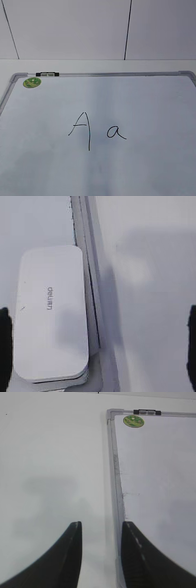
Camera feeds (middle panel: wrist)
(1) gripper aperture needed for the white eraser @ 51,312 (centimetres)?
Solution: Somewhere near 6.1 cm.
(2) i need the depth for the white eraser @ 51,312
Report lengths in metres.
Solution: Approximately 0.297 m.
